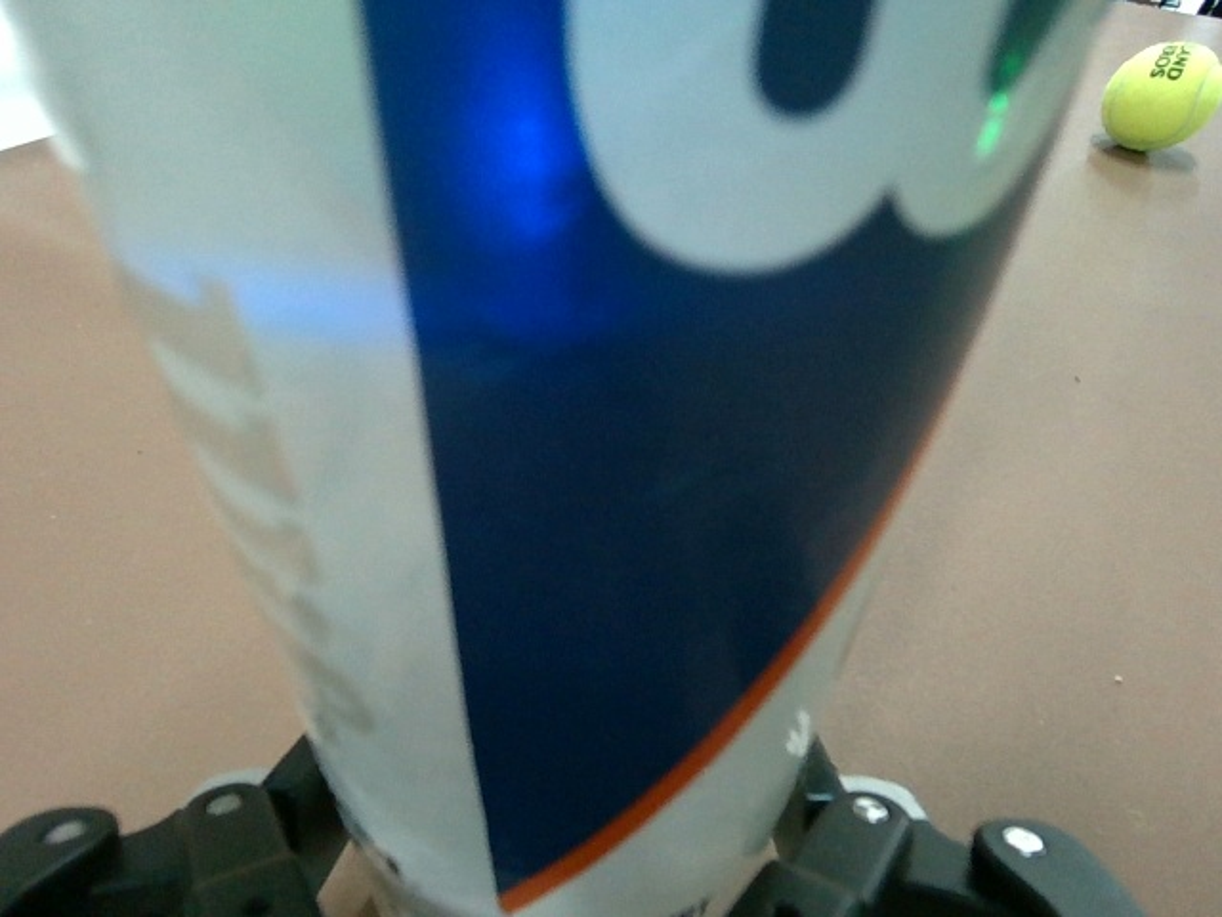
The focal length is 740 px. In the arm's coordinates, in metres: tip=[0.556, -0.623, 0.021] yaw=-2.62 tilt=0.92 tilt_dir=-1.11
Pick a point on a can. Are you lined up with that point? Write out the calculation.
Can: pixel (631, 419)
Spot straight below the gripper: (570, 746)
Gap right in the picture: about 0.005 m
Gap up in the picture: about -0.016 m, after correcting for the viewing angle (in raw pixels, the point is above the landing spot)
Picture right, in the arm's axes = (cos(yaw), sin(yaw)) = (cos(-2.62), sin(-2.62)) = (-0.867, -0.498)
Picture up, in the arm's axes = (-sin(yaw), cos(yaw)) = (0.498, -0.867)
Move = gap right * picture right + gap up * picture up = 0.005 * (-0.867, -0.498) + (-0.016) * (0.498, -0.867) = (-0.012, 0.011) m
Target = tip + move = (0.556, -0.623) + (-0.012, 0.011) = (0.544, -0.612) m
Distance to move = sqrt((-0.012)^2 + 0.011^2) = 0.016 m
Lined up (within 0.02 m)? 0.016 < 0.02, so yes
